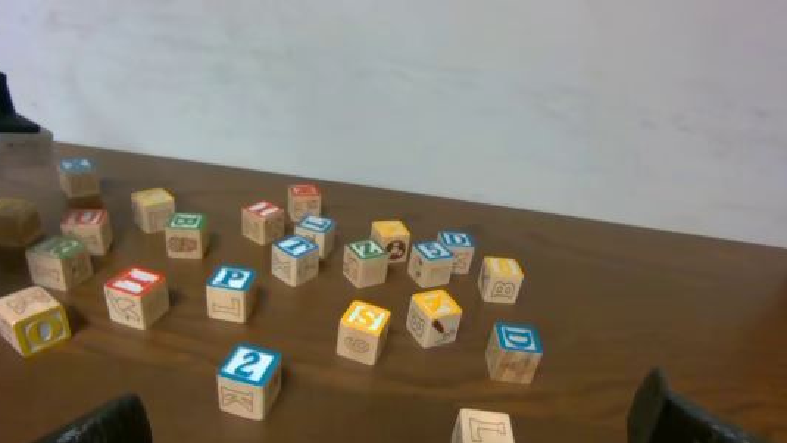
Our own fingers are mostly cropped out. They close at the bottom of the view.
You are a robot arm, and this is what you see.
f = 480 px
Distance between end-effector fingertips and the yellow-faced block located at column 31, row 321, in cm? Answer in JSON.
Answer: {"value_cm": 30.5}
